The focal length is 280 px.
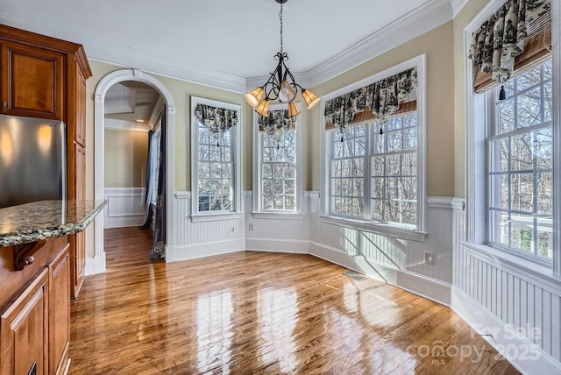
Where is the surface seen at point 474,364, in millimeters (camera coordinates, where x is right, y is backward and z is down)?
(1258, -1795, 1150)

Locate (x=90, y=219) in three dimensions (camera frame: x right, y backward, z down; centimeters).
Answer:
(-70, -102, 12)

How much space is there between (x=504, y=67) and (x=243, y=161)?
3.46 metres

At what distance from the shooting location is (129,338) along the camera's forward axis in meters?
2.06

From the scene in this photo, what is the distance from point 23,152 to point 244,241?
9.97 feet

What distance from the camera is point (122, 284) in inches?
123

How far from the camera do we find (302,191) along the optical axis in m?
4.38

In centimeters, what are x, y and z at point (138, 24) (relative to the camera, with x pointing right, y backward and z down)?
(-153, -300, -176)

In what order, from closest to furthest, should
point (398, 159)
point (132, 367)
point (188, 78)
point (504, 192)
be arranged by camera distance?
point (132, 367)
point (504, 192)
point (398, 159)
point (188, 78)

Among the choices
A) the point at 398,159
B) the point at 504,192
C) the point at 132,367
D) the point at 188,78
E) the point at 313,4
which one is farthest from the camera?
the point at 188,78

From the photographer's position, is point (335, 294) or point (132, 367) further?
point (335, 294)

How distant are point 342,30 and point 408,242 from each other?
2.44m

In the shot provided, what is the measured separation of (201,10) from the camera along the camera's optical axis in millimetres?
2717

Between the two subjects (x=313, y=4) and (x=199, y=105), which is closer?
(x=313, y=4)

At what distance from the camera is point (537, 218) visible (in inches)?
70.2

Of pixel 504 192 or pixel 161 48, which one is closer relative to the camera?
pixel 504 192

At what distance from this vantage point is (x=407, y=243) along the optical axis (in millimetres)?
2957

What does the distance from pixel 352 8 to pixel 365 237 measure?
2.50 metres

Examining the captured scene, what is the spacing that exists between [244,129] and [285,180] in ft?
3.53

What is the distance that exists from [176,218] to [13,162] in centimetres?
200

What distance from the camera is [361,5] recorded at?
2656 mm

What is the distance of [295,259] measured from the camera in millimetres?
4078

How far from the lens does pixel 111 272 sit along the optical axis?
11.6 feet
